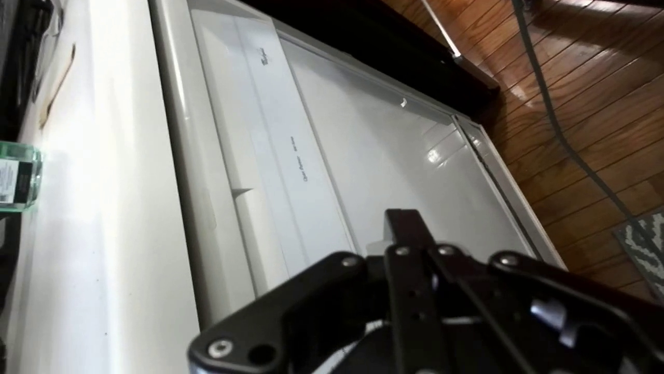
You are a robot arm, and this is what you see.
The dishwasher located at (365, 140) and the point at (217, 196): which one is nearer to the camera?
the point at (217, 196)
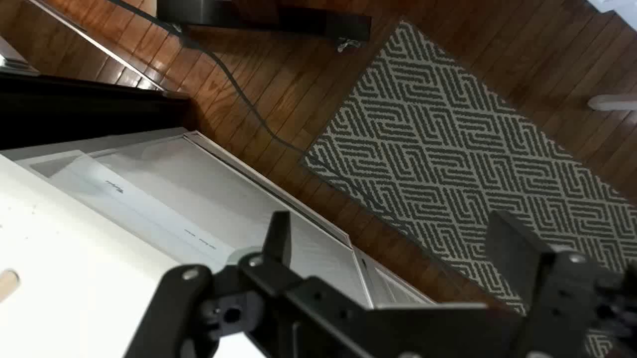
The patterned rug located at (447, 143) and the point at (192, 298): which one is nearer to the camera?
the point at (192, 298)
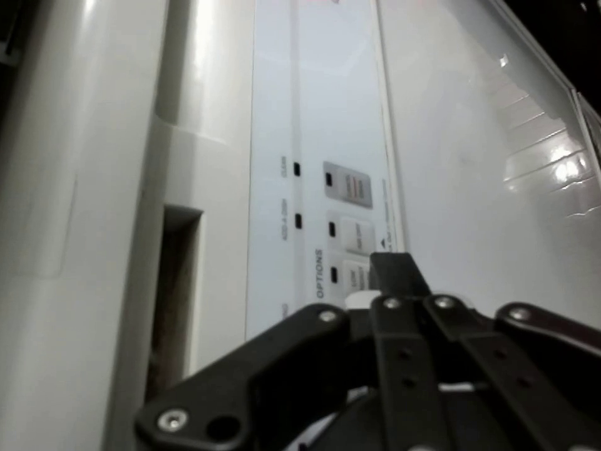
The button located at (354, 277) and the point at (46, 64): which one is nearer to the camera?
the point at (46, 64)
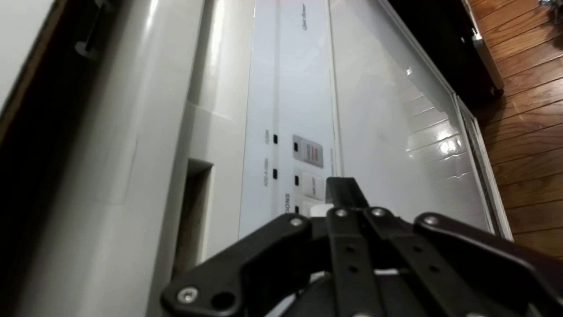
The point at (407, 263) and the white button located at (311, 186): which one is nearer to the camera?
the point at (407, 263)
